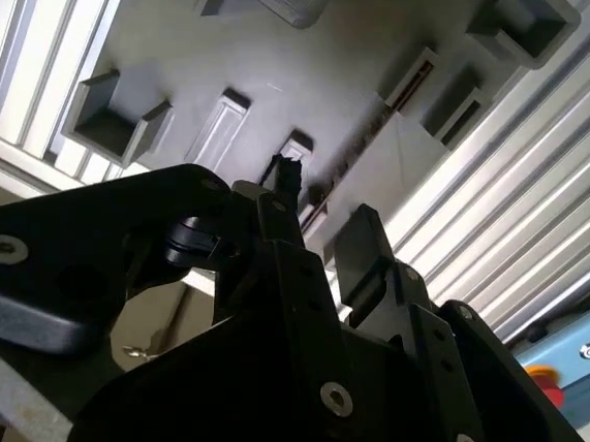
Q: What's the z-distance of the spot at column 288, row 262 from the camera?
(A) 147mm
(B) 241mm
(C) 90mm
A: C
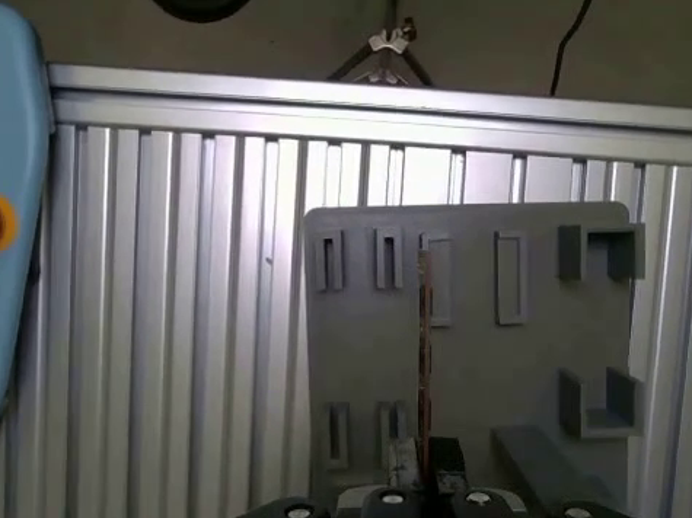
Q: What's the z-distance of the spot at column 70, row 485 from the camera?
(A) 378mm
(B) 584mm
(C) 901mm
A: A
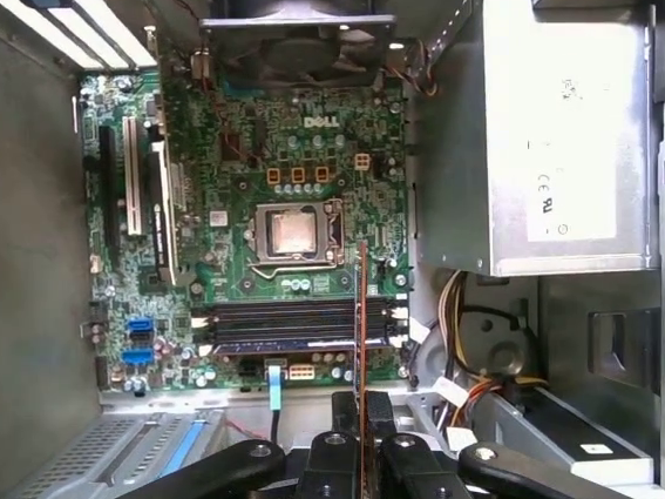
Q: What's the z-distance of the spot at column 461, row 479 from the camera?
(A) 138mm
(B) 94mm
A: B
